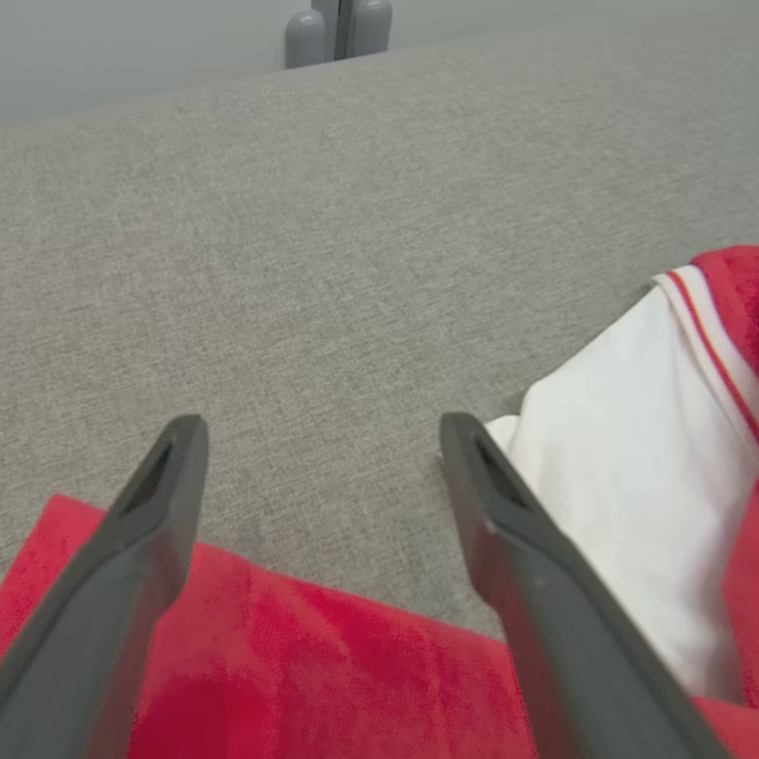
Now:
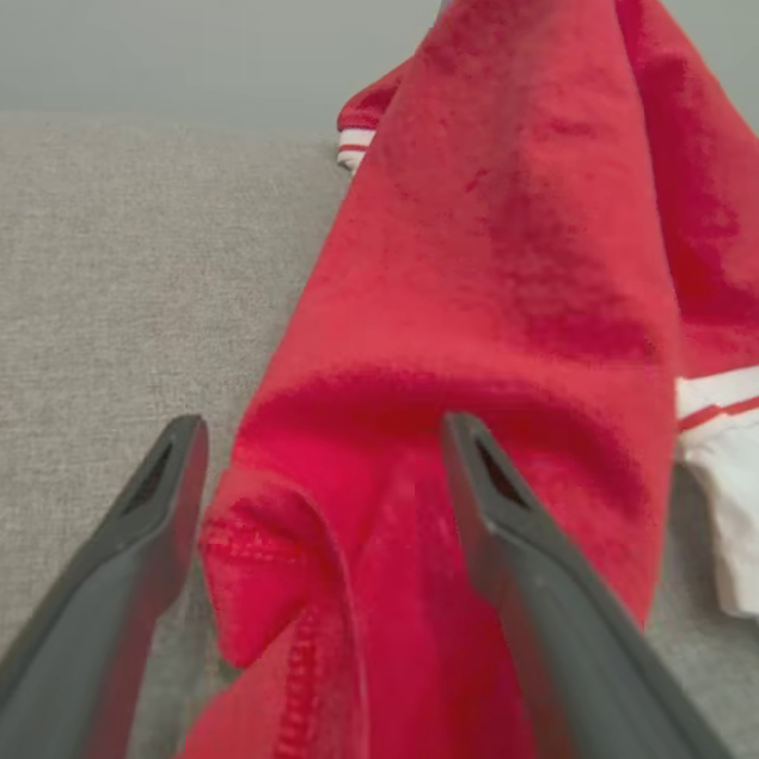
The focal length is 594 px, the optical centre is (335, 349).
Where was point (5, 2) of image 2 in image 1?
out of view
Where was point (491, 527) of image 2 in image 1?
on the gripper
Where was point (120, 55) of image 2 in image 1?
out of view
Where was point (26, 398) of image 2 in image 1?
out of view
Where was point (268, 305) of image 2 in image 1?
[114, 419]
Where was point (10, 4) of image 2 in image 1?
out of view
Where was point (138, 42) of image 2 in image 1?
out of view
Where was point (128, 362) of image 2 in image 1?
out of view
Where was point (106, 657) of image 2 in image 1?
on the gripper
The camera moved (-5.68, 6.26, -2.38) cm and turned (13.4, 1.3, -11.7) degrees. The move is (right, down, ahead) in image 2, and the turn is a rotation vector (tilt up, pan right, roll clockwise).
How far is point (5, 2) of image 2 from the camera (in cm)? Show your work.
Same point in image 1: out of view, so can't triangulate
Depth by eye ≈ 45.4 cm
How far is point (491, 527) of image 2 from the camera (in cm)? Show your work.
Same point in image 1: it moves with the camera, so can't triangulate
Depth by eye ≈ 7.8 cm
